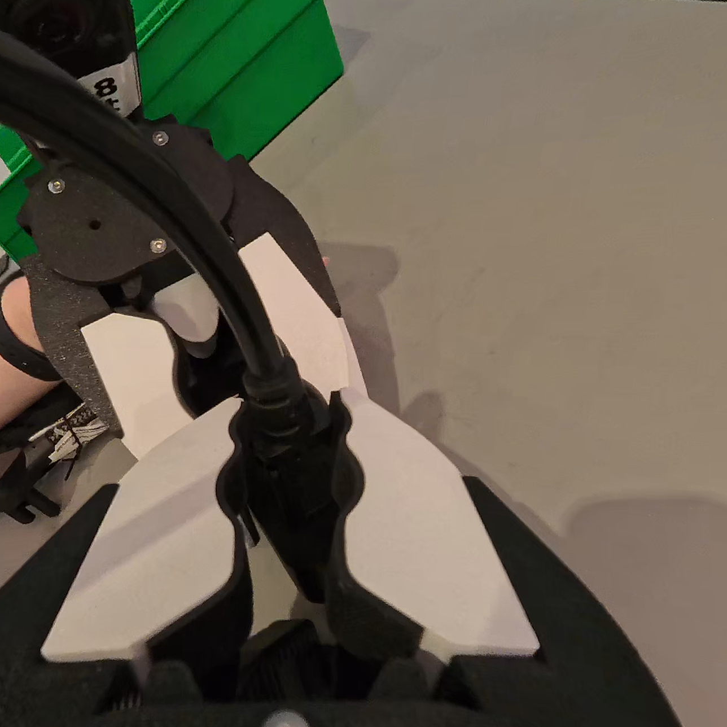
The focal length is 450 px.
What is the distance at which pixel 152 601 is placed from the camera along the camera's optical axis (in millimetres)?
61

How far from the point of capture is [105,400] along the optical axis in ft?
0.45

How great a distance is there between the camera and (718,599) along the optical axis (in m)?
0.12

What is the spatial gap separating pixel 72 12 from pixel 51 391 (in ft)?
0.82

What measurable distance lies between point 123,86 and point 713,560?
219mm

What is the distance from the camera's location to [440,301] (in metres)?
0.22

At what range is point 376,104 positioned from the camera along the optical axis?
13.25 inches

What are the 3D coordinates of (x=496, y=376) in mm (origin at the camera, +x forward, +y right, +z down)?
(185, 49, 7)

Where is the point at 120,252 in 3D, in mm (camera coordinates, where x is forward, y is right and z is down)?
(150, -84, -37)

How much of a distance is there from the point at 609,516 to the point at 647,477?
0.02 metres

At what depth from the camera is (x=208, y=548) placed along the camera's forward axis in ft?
0.23

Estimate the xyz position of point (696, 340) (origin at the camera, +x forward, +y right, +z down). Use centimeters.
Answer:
(16.7, 10.4, -0.5)

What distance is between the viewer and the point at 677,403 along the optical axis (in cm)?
15.7

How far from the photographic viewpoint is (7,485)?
8.36 inches

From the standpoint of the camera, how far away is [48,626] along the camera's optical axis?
0.06 meters
